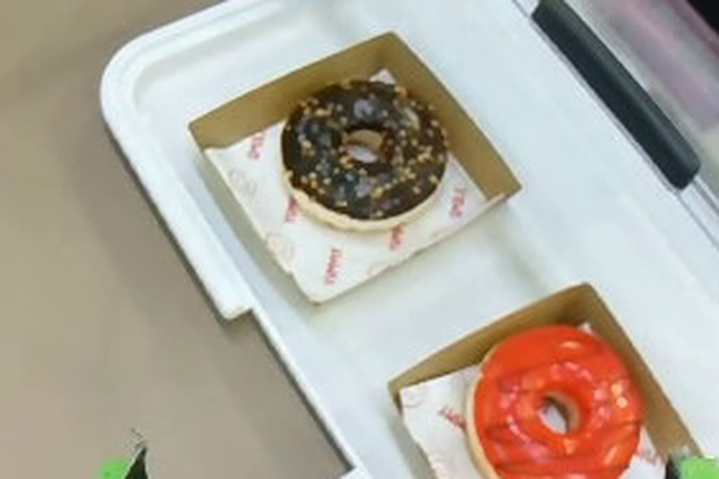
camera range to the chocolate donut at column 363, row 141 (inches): 20.1
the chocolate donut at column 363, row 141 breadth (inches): 3.6
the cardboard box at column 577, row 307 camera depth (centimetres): 48.8
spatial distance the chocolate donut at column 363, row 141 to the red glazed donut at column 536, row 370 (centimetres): 15.9
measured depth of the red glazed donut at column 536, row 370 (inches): 18.0
